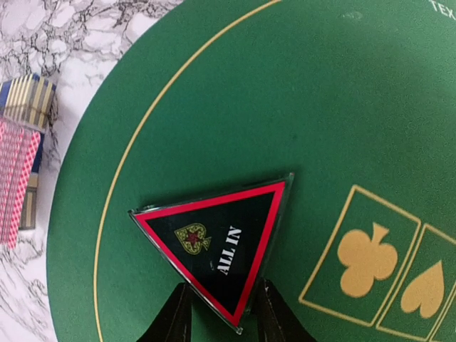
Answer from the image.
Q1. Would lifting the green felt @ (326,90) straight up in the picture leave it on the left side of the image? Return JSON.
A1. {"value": "no"}

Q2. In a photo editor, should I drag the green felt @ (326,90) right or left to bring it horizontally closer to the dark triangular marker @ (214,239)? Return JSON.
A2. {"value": "left"}

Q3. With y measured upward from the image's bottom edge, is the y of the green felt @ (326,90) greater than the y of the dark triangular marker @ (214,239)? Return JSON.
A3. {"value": "yes"}

